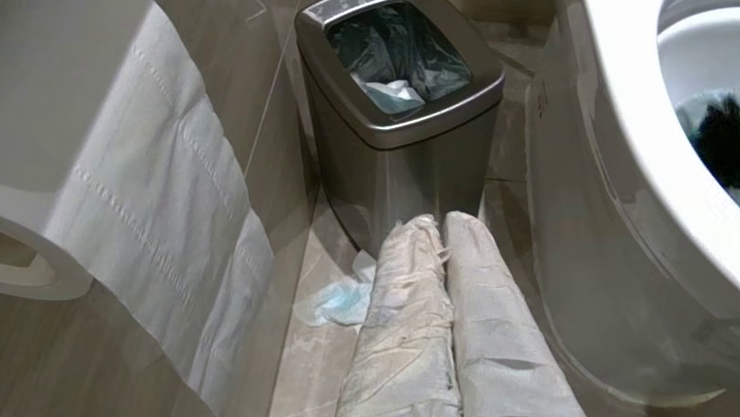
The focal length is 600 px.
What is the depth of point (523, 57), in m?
1.078
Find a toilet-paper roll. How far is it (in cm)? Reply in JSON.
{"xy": [67, 148], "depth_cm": 18.4}
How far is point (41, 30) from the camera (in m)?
0.194
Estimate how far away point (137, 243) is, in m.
0.216
